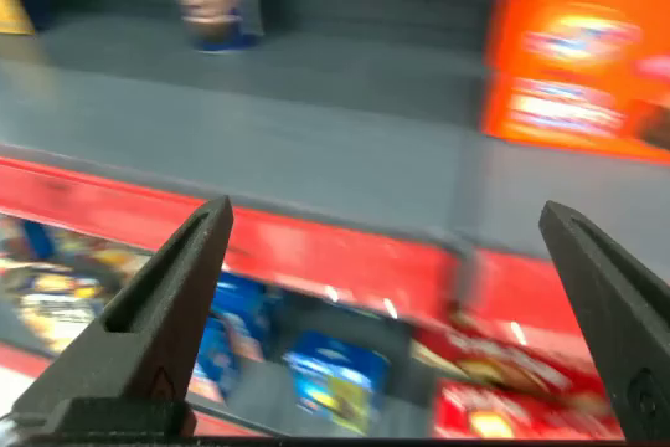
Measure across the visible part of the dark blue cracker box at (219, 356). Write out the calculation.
Physical size ≈ 8.9 cm
Endpoints: (209, 398), (226, 329)
Size in the image = √((226 − 209)² + (398 − 329)²) = 71 px
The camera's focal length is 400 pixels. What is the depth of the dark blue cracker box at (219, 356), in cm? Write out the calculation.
Distance = focal length × physical size ÷ size in the image = 400 × 8.9 ÷ 71 = 50.1 cm
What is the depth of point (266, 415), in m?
0.499
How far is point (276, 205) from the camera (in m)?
0.207
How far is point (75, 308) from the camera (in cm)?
46.7
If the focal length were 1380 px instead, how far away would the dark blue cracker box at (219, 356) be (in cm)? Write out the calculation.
Distance = focal length × physical size ÷ size in the image = 1380 × 8.9 ÷ 71 = 173.0 cm
